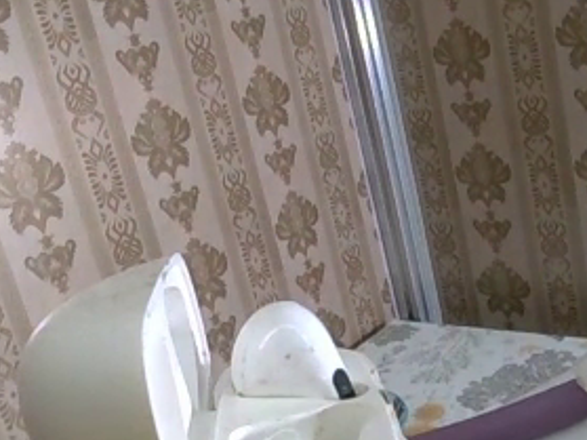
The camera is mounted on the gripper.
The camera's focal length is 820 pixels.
- Okay, point (64, 30) versus point (238, 36): which one's closer to the camera? Tell me briefly.
- Should be point (64, 30).
- Okay, point (89, 272) versus point (575, 182): which one's closer to the camera? Answer in a sentence.
- Point (89, 272) is in front.
- In this picture, how far from the camera is point (558, 163)? I need it in millimeters. No need to be exact. Answer in a sentence.
- I'd say 832 millimeters.
- I want to know how far point (196, 22) is from the camera. I need it in millimeters. No need to be exact. Tell me briefly.
- Somewhere near 783 millimeters.
- How much distance lies between point (89, 249) and point (196, 22), point to point? I need it in millimeters. No need to be exact. Tell me briefly.
- Just about 242 millimeters.
- Estimate how far from the lens point (89, 249) is. I need it in millimeters. No need to be exact. Tell me briefly.
- Approximately 698 millimeters.
